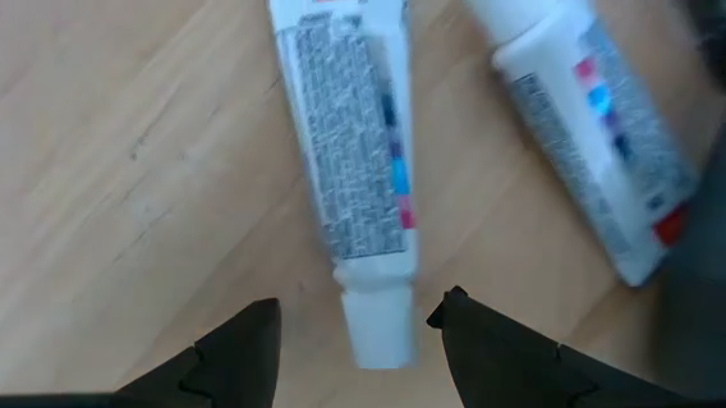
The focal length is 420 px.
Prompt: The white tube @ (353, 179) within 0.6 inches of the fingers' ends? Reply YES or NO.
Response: NO.

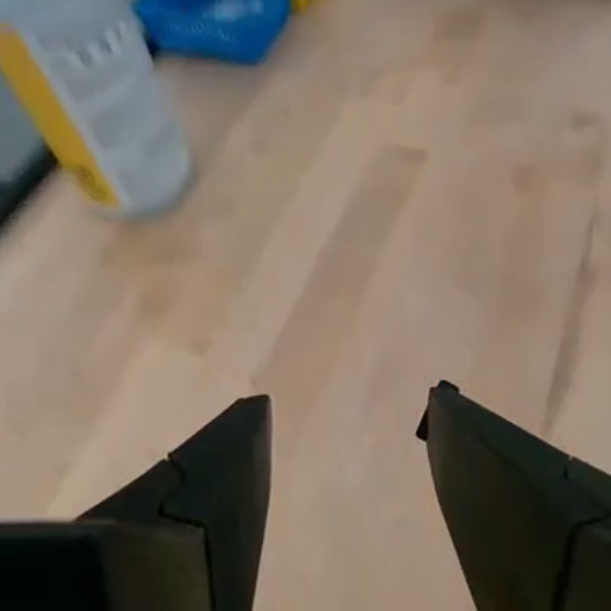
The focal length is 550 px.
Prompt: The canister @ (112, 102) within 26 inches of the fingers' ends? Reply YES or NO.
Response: YES.

